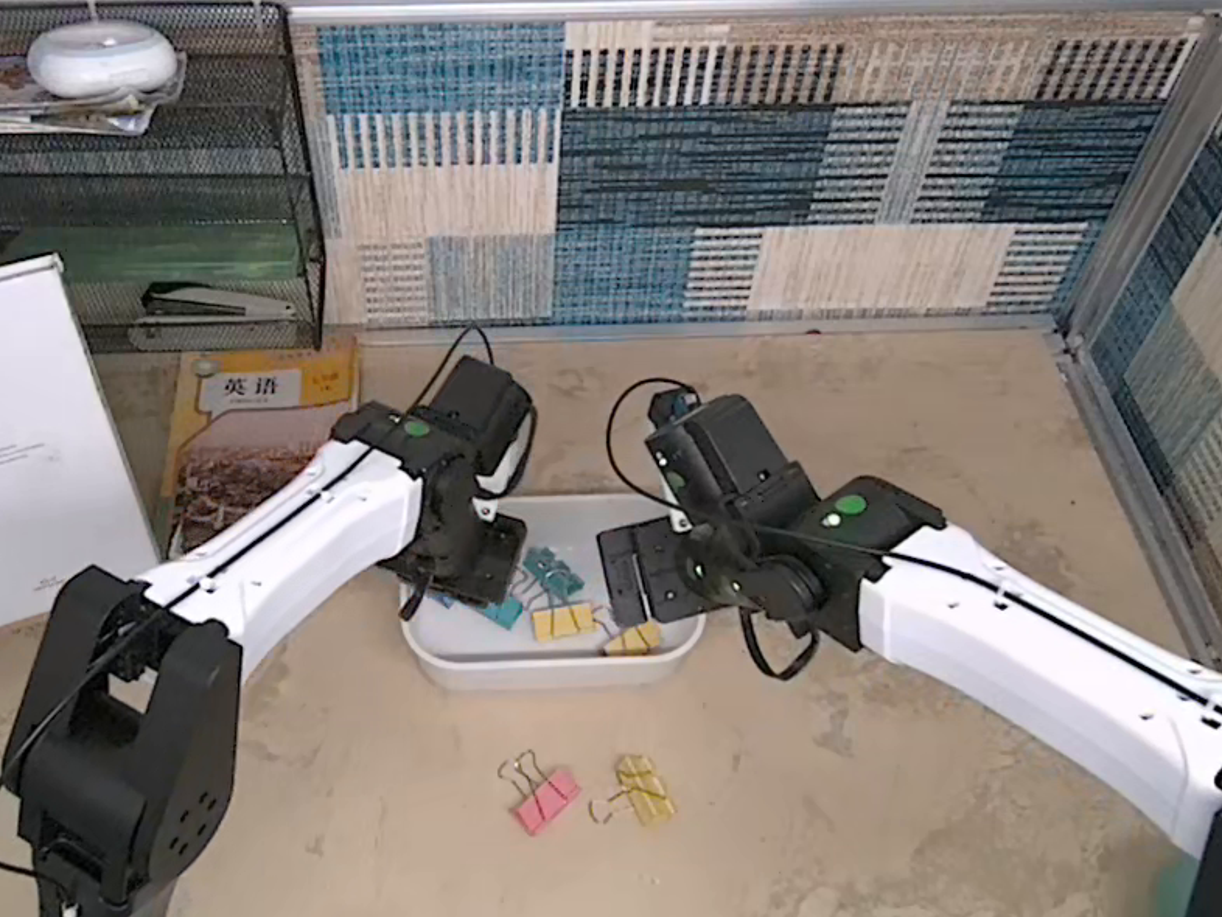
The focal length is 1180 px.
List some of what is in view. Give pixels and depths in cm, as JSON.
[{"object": "black stapler", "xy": [173, 296], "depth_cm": 112.4}, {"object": "magazine on shelf", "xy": [0, 95], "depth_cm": 91.7}, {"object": "black mesh shelf rack", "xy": [192, 232], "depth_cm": 111.5}, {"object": "white round device", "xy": [104, 61], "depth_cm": 88.1}]
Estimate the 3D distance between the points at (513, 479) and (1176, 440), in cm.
70.6
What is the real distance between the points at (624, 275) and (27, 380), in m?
0.612
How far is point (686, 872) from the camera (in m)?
0.879
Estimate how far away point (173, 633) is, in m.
0.546
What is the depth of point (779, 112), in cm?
107.9
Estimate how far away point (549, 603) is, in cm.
101.0
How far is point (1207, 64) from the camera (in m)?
1.009
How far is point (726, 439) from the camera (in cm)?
65.8
